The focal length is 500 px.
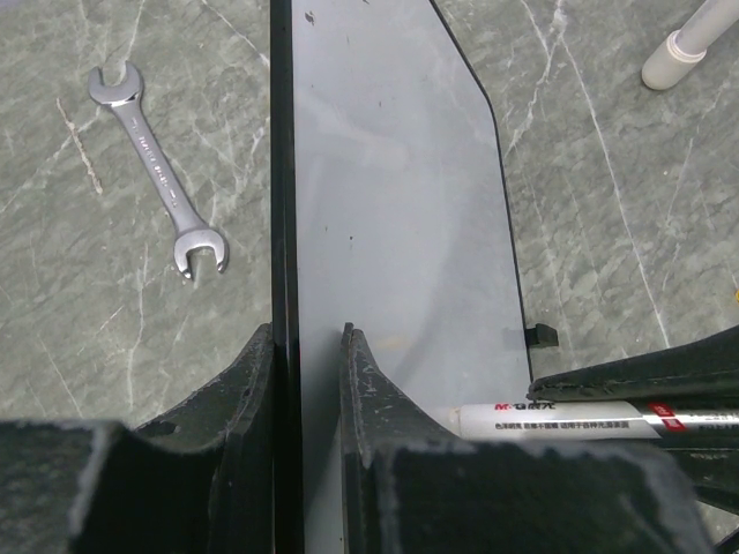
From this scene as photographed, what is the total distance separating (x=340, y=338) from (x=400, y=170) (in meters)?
0.096

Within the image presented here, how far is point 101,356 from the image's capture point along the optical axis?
37.2 centimetres

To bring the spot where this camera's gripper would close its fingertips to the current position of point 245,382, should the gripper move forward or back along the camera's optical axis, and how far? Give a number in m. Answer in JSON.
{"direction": "back", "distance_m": 0.052}

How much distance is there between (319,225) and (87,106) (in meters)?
0.393

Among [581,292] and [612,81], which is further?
[612,81]

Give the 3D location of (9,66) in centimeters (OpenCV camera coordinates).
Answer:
(-32.9, -19.3, 43.2)

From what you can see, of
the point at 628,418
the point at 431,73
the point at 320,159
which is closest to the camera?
the point at 628,418

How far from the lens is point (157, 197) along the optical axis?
0.410 meters

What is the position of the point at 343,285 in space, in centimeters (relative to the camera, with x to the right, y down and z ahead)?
(-0.8, 0.3, 15.1)

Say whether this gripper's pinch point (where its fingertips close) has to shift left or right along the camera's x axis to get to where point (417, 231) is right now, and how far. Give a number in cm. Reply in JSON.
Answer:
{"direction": "right", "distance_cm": 3.6}

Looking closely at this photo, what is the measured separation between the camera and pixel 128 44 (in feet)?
1.470

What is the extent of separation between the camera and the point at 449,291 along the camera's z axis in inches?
9.51

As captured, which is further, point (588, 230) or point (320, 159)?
point (588, 230)

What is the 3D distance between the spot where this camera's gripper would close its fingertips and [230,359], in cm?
25.4

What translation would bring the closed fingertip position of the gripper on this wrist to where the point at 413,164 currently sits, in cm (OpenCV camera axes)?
(3.6, -7.0, 8.1)

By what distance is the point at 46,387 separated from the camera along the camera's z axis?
14.26 inches

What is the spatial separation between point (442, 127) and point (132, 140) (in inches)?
11.23

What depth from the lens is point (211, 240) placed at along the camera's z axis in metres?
0.400

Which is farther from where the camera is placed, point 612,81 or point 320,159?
point 612,81

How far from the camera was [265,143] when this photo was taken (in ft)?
1.418

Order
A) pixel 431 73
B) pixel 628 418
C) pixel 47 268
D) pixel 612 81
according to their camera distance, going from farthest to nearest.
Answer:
1. pixel 612 81
2. pixel 47 268
3. pixel 431 73
4. pixel 628 418

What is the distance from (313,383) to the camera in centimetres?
12.5

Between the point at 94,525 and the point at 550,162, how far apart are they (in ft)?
1.541

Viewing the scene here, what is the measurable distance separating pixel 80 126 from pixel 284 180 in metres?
0.384

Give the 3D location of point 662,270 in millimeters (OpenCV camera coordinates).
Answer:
(245, -5, 432)

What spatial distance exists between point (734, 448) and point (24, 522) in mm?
116

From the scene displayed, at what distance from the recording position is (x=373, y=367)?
0.356ft
